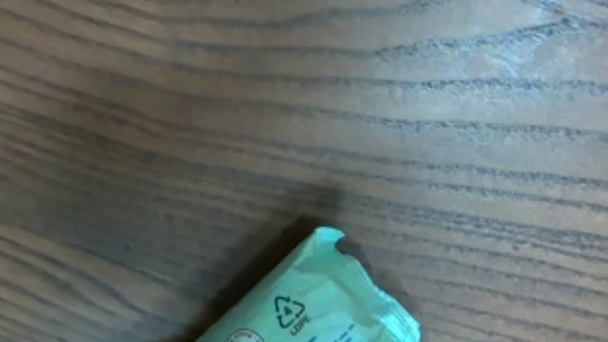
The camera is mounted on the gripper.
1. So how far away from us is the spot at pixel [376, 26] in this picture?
Maybe 19.9 cm.
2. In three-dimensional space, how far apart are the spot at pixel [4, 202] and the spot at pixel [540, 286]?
Best guess: 18.0 cm.
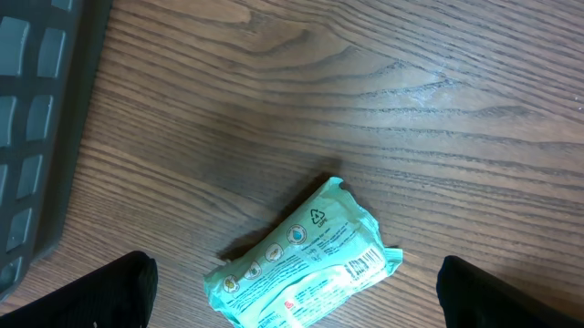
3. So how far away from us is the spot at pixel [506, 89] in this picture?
Maybe 18.5 cm.
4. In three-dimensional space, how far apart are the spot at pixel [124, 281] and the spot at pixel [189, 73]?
Best guess: 15.6 cm.
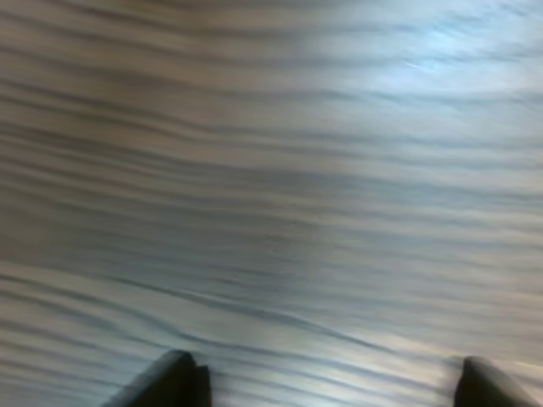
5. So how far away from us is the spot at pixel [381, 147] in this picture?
Maybe 16.0 cm.
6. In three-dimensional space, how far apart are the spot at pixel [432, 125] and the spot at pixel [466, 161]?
Best guess: 1.5 cm.
